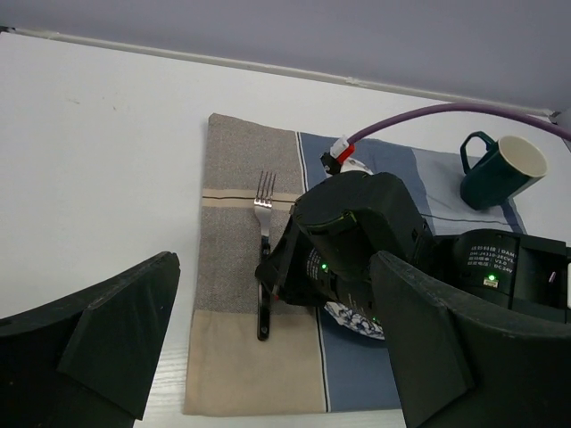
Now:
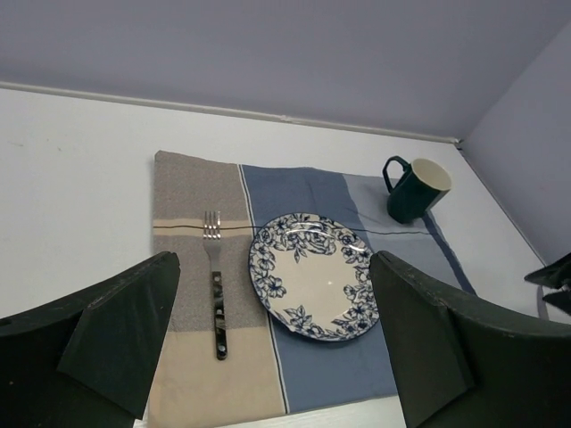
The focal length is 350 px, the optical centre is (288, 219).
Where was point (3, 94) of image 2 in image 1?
[64, 49]
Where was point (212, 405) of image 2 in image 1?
[250, 392]
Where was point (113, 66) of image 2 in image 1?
[171, 18]
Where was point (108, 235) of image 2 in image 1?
[157, 203]
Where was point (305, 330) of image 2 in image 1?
[354, 324]
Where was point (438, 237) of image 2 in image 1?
[518, 229]
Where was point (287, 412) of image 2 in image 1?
[328, 410]
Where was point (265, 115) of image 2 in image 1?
[329, 76]
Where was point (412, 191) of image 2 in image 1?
[495, 174]
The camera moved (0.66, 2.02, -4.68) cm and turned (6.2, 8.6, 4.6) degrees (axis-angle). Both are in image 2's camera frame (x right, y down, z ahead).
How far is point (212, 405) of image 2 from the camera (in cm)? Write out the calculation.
In image 1: (250, 392)
Lens distortion: small
Without the rotation = (250, 392) rotated by (-6.2, -8.6, -4.6) degrees = (208, 452)
Disparity in y = 452 - 405 = 47 px
Pixels from centre = 452 - 219 = 233 px
Depth = (focal length * move down - pixels from centre * move ahead) / disparity = (350 * 2.02 - 233 * (-4.68)) / 47 = (707 - (-1090.44)) / 47 = 1797.44 / 47 = 38.2 cm
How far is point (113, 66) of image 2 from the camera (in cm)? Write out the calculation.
In image 1: (171, 18)
Lens distortion: small
Without the rotation = (171, 18) rotated by (-6.2, -8.6, -4.6) degrees = (103, 66)
Disparity in x = 103 - 113 = -10 px
Pixels from centre = 103 - 288 = -185 px
Depth = (focal length * move right - pixels from centre * move ahead) / disparity = (350 * 0.66 - (-185) * (-4.68)) / (-10) = (231 - 865.8) / (-10) = -634.8 / (-10) = 63.5 cm
